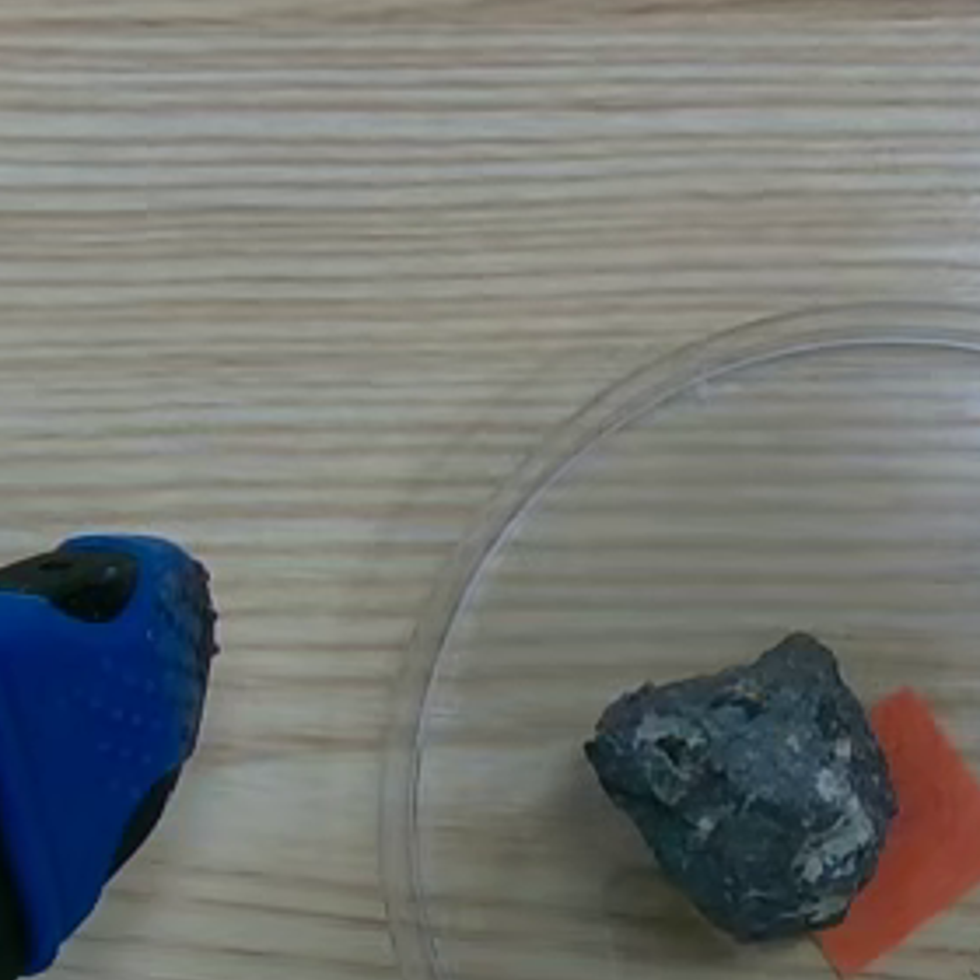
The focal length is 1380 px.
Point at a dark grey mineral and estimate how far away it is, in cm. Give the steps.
Position in the image: (750, 768)
Edge pixels: (698, 679), (822, 926)
Span in pixels = sqrt((822 - 698)^2 + (926 - 679)^2) = 276 px
Actual span: about 2.4 cm
Depth = focal length * actual span / span in pixels = 1380 * 2.4 / 276 = 12.0 cm
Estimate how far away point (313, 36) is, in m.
0.145
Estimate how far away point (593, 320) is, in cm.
13.8
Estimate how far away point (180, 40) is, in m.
0.147
